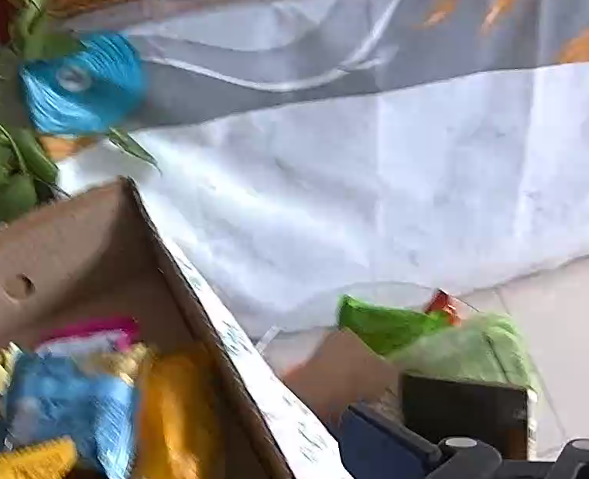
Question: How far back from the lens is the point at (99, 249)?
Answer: 358 millimetres

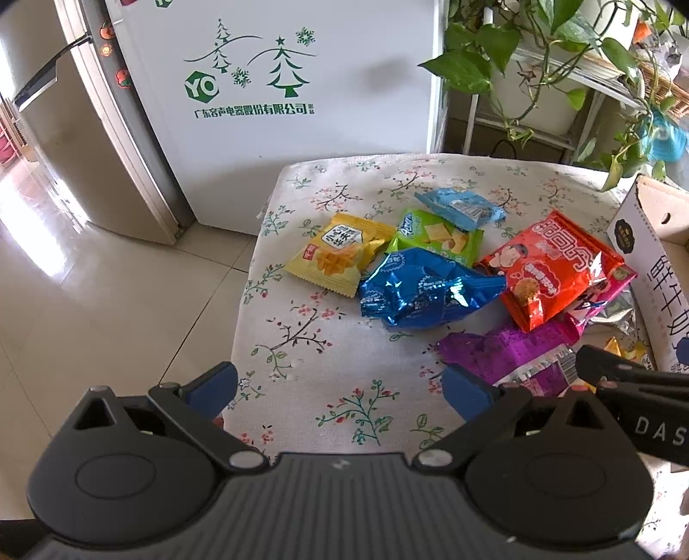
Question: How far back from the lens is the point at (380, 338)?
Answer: 233 millimetres

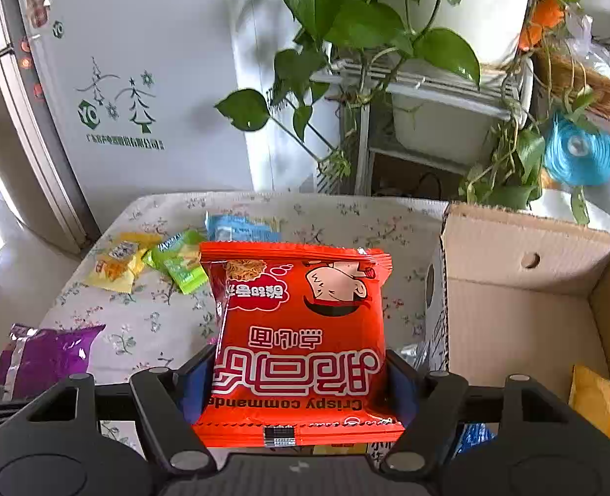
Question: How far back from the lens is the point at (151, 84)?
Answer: 411 millimetres

